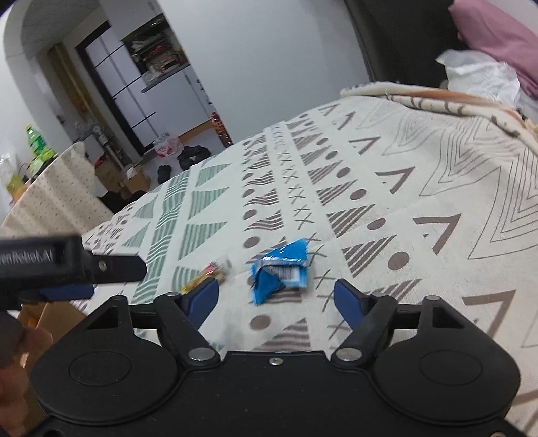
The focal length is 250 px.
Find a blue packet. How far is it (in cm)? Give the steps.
Pixel: (282, 267)
Edges: (272, 250), (286, 287)
Size in the image = √((286 - 272)² + (287 - 250)²) = 40 px
Physical size ≈ 3.3 cm
Depth = focal length · physical size / size in the image = 250 · 3.3 / 40 = 20.6 cm
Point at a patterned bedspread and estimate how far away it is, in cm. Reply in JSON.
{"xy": [408, 204], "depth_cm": 20.9}
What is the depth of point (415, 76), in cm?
35.3
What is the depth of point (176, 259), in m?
0.30
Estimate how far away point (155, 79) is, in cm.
205.8
